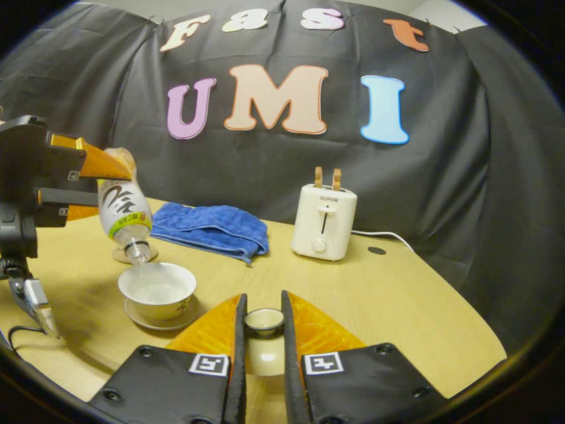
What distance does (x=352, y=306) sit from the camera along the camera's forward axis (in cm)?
29.9

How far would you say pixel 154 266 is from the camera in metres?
0.222

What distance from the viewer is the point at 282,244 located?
550mm

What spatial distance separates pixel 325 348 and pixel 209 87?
950mm

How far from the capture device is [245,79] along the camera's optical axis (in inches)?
25.75

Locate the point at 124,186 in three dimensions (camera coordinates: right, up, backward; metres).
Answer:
(-0.208, 0.038, -0.225)

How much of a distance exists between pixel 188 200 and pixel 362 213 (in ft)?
2.296

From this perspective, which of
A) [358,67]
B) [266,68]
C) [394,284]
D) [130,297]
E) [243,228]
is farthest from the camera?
[266,68]

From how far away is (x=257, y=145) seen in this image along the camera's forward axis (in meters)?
0.734

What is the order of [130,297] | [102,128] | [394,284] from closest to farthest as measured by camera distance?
1. [130,297]
2. [394,284]
3. [102,128]

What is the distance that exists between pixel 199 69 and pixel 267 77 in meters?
0.346

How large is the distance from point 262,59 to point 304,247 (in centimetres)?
77.9

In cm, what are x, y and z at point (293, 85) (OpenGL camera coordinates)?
(4.8, 51.4, -64.0)

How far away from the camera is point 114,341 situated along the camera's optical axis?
0.135 meters

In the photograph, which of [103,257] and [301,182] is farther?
[301,182]

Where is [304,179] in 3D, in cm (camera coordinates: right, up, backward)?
(7.8, 12.8, -73.3)

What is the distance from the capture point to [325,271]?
0.422 m

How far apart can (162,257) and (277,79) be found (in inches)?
29.22

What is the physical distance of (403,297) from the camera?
0.325 meters

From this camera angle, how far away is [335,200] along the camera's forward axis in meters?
0.435

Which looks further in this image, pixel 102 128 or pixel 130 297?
pixel 102 128

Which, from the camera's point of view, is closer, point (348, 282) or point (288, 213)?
point (348, 282)

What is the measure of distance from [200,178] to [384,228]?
0.741 metres
